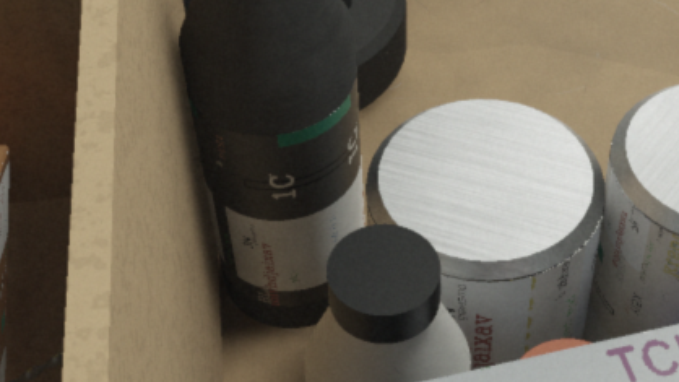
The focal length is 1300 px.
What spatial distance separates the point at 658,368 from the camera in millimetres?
245

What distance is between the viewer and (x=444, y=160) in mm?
408

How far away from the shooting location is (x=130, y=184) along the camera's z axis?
0.29m

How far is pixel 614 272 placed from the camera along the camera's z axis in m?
0.41

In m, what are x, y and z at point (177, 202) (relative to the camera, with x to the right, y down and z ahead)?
(-0.048, 0.003, 0.387)

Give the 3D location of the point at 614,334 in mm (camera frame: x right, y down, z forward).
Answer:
(91, 47, 430)

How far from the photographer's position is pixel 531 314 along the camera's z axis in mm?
399

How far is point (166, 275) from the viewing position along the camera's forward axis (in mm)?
338

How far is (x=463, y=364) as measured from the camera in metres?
0.37

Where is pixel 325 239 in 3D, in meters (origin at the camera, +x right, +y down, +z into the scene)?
(-0.005, 0.018, 0.467)

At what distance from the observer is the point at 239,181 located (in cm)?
44.0

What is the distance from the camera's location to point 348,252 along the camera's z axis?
0.34 metres
